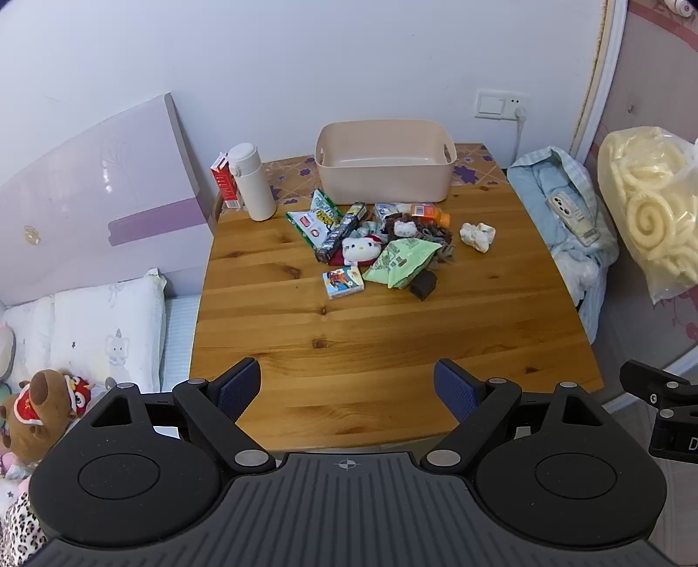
1. Is the point at 499,535 more distant from the camera than 2 centimeters?
Yes
2. what is distance between the point at 437,232 and the point at 620,191
A rough figure will do.
Estimated: 42 centimeters.
3. How much more depth does the point at 591,197 have than the point at 551,310? A rough figure will do.
The point at 591,197 sits 13 centimeters further back.
4. What is the Euclidean distance between the point at 499,535 and the point at 272,519? A rough figure will do.
Somewhere around 4 centimeters.
5. At what distance from the camera does the point at 620,191 appear? A rough figure will do.
About 46 centimeters from the camera.
6. Work out whether the point at 427,352 or the point at 437,232 is the more distant one.
the point at 437,232
7. For this image, determine the depth of the point at 272,519. A rough figure will do.
Its depth is about 4 centimeters.
